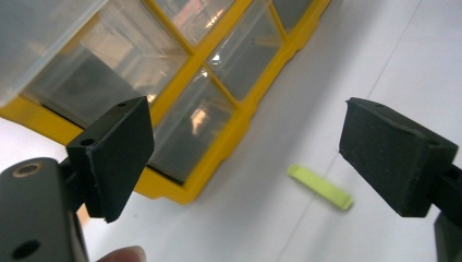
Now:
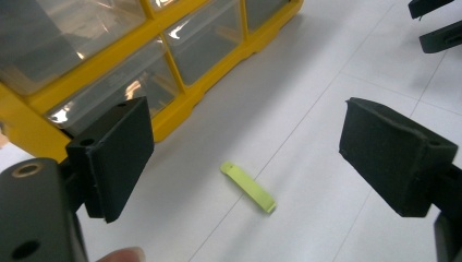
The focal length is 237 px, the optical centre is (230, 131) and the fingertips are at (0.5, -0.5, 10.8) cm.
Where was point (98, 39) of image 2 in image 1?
[159, 84]
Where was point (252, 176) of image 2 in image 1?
[321, 175]
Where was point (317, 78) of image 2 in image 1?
[373, 54]
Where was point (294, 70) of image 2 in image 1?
[345, 53]
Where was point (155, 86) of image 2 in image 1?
[213, 109]
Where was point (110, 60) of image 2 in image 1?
[170, 98]
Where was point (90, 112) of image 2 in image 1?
[166, 144]
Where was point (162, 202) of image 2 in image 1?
[239, 213]
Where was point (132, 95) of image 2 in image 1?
[198, 121]
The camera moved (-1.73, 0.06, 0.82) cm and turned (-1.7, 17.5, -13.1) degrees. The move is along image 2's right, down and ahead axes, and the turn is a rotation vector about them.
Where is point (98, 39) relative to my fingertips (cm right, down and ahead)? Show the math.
In image 1: (159, 84)
Lens distortion: small, but the point shifts too little to triangulate reliably
Depth by eye ≈ 18.5 cm
Right of the camera = (x - centre x) × depth / focal length = (98 - 230) × 18.5 / 237 = -10.3 cm
Down from the camera = (y - centre y) × depth / focal length = (39 - 131) × 18.5 / 237 = -7.2 cm
From the fingertips = (right, down, depth) - fingertips = (-10.3, -7.2, 18.5) - (0.5, -0.5, 10.8) = (-10.8, -6.7, 7.7) cm
Between the fingers? no
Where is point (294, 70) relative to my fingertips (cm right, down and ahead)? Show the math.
In image 1: (345, 53)
Lens distortion: small
Corrected for the turn = (345, 53) rotated by (1.7, -17.5, 13.1) degrees = (280, 71)
Shift in x = 280 - 294 = -14 px
Pixels from centre = 280 - 230 = 50 px
Depth = (focal length × move right - pixels from centre × move ahead) / shift = (237 × (-1.73) - 50 × 0.82) / (-14) = (-410.01 - 41) / (-14) = -451.01 / (-14) = 32.2 cm
Right of the camera = (x - centre x) × depth / focal length = (294 - 230) × 32.2 / 237 = 8.7 cm
Down from the camera = (y - centre y) × depth / focal length = (70 - 131) × 32.2 / 237 = -8.3 cm
From the fingertips = (right, down, depth) - fingertips = (8.7, -8.3, 32.2) - (0.5, -0.5, 10.8) = (8.2, -7.8, 21.4) cm
Between the fingers? no
